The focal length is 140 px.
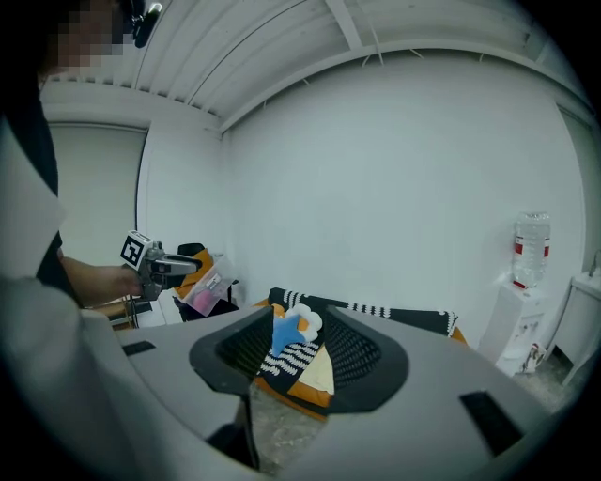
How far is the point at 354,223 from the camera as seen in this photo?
3.272ft

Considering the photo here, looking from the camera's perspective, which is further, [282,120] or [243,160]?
[243,160]

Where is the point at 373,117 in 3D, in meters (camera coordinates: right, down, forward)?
(0.574, -0.936, 0.835)

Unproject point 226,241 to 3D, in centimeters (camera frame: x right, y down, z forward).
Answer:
(-101.5, 5.4, 185.4)

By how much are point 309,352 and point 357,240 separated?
882 millimetres

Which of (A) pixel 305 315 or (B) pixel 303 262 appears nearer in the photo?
(A) pixel 305 315

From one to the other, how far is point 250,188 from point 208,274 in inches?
41.26

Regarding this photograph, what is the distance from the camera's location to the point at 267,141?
1.415m

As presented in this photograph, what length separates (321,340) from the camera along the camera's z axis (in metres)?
0.956

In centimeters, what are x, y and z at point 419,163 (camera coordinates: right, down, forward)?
(80.3, -49.8, 72.1)

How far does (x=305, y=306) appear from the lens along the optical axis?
1133 millimetres

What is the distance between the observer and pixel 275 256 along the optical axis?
4.654 ft

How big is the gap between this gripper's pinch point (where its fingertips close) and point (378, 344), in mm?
69

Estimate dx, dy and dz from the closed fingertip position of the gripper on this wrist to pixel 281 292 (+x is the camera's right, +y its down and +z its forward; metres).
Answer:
(-0.174, 0.487, 1.239)

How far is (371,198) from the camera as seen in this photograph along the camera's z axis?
920mm

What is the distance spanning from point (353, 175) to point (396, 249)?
61.5 centimetres

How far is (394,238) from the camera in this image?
0.854 metres

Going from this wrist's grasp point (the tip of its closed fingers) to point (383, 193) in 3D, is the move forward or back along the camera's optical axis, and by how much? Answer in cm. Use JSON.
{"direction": "forward", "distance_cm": 76.7}

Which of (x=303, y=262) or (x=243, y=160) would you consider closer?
(x=303, y=262)

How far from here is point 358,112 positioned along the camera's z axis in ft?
2.910

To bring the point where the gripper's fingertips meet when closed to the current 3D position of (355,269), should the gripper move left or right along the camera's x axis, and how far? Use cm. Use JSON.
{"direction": "right", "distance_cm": 42.5}

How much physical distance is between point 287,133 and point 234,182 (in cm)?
96.1

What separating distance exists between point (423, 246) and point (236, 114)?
8.076 feet

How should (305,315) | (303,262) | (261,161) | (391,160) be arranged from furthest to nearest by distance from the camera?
1. (261,161)
2. (303,262)
3. (305,315)
4. (391,160)

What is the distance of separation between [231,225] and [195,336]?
1974 mm

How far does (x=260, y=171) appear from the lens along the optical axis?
4.854ft

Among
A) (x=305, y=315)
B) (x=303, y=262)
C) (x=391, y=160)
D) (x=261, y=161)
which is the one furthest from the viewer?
(x=261, y=161)
